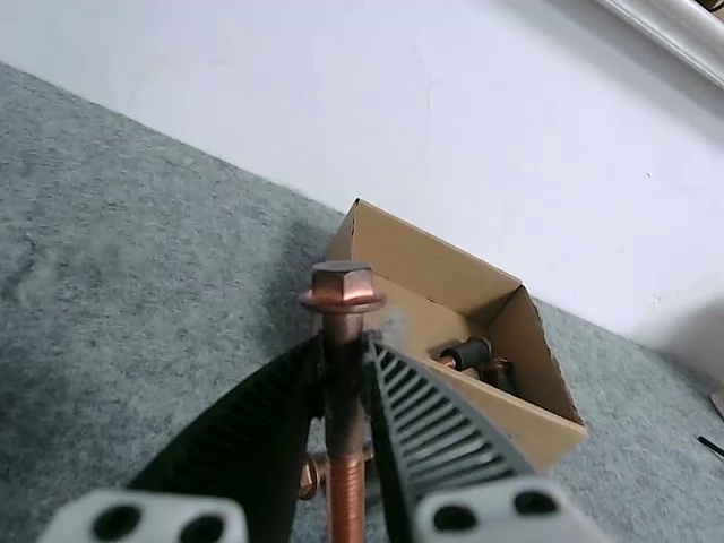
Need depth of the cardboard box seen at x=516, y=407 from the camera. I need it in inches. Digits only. 10.4
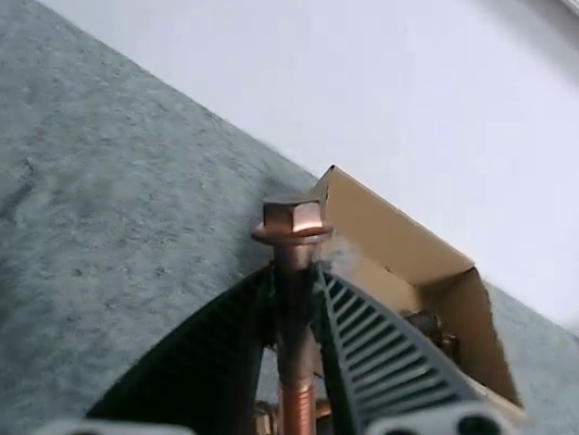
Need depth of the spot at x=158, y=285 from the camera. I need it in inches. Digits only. 10.3
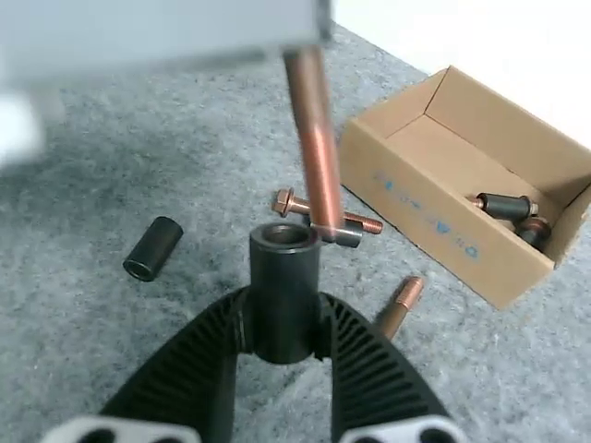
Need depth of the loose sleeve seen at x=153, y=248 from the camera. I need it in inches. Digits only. 8.9
